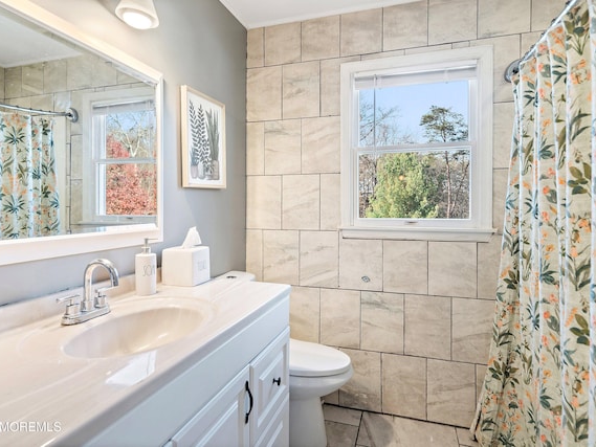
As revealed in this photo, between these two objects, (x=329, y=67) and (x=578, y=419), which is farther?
(x=329, y=67)

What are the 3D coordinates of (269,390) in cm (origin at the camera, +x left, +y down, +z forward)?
(11, 64, 135)

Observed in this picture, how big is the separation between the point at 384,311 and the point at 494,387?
652mm

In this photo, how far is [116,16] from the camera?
4.34ft

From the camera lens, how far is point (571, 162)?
113cm

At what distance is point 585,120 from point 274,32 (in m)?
1.85

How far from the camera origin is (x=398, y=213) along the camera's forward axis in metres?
2.18

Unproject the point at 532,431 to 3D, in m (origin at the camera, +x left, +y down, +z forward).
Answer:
(-0.98, 0.87, 1.50)

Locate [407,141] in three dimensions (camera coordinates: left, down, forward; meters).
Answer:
(-0.67, -0.50, 2.16)

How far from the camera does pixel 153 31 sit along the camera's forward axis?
1511 mm

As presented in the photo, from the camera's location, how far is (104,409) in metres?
0.61

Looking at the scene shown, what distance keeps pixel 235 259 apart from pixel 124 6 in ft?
4.70

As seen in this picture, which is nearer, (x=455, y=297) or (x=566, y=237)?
(x=566, y=237)

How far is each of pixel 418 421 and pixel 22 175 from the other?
7.39 ft

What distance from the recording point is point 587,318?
1.08 m

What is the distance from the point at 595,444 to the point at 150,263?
4.87 feet

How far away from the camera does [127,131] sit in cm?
140

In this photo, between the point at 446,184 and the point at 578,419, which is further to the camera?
the point at 446,184

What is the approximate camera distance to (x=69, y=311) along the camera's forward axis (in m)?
1.04

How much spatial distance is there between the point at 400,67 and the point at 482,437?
2061 millimetres

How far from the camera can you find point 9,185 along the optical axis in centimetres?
99
